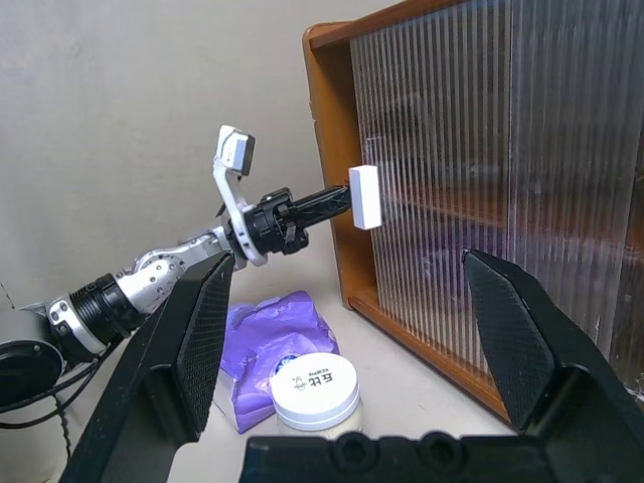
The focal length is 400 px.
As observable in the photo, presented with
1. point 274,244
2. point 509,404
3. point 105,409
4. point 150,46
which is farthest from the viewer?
point 150,46

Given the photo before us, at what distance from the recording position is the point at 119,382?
64 mm

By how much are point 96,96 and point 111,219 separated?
25.5cm

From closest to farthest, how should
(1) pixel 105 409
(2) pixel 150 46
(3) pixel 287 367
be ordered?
1. (1) pixel 105 409
2. (3) pixel 287 367
3. (2) pixel 150 46

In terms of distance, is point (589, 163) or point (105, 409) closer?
point (105, 409)

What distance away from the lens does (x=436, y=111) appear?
269 mm

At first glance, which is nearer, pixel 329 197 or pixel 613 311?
pixel 613 311

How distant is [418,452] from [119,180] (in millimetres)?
911

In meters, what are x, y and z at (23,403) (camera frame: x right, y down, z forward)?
(-0.223, 0.124, 0.298)

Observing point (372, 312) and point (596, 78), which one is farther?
point (372, 312)

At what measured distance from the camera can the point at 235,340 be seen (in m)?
0.337

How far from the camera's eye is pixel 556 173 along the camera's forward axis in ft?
0.691

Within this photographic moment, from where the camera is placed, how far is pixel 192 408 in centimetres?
7.3

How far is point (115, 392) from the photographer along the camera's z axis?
0.207ft

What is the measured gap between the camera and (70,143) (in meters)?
0.796

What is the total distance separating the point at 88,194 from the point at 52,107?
180mm

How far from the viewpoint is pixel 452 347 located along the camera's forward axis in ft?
1.102

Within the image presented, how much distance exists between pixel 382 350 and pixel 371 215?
0.458 ft

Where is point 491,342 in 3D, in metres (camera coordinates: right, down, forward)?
(0.041, 0.024, 0.091)

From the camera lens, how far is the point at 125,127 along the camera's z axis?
0.826m

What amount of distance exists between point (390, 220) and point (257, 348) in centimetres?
16.3

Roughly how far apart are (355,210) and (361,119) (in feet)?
0.270

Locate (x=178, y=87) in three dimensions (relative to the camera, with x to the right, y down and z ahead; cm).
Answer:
(-29.6, -32.9, 84.7)
